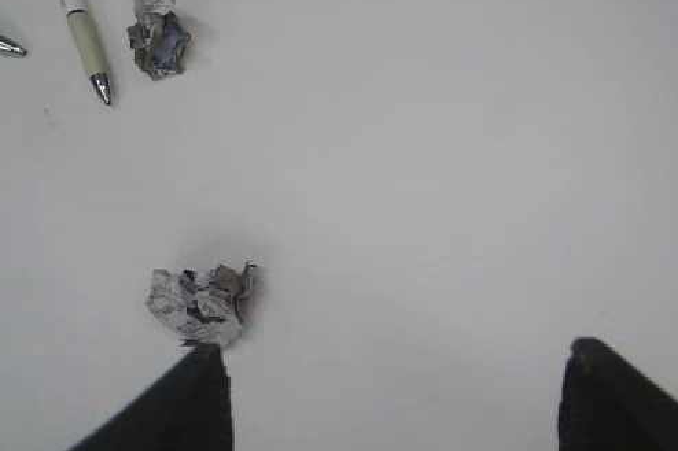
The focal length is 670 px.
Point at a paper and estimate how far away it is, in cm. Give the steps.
Location: (205, 307)
Edges: (147, 299), (249, 306)
Size in pixels = sqrt((249 - 147)^2 + (306 - 299)^2) = 102 px
True size ≈ 4.7 cm
Distance = focal length * true size / size in pixels = 670 * 4.7 / 102 = 30.9 cm
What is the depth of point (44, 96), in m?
0.363
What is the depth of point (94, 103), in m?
0.362
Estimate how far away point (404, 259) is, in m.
0.343
